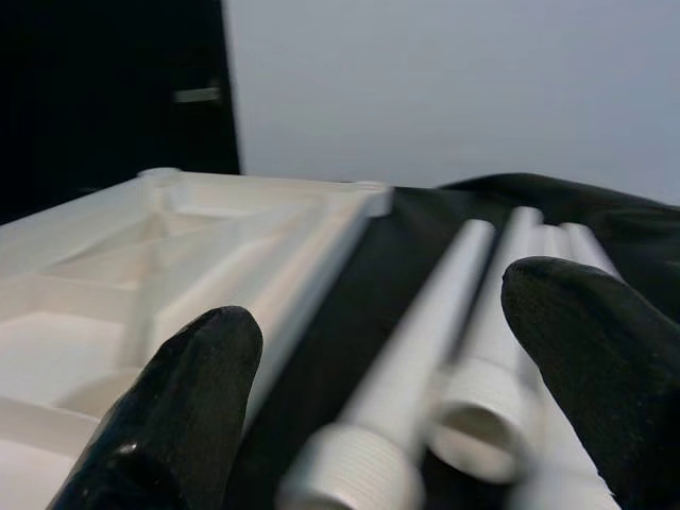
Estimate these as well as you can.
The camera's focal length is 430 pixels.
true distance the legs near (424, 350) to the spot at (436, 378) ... 1.8 centimeters
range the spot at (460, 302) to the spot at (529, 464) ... 10.9 centimeters
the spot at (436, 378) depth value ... 18.9 centimeters
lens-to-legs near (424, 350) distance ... 20.5 centimeters
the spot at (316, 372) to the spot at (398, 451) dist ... 9.3 centimeters
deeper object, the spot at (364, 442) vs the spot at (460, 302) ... The spot at (460, 302)
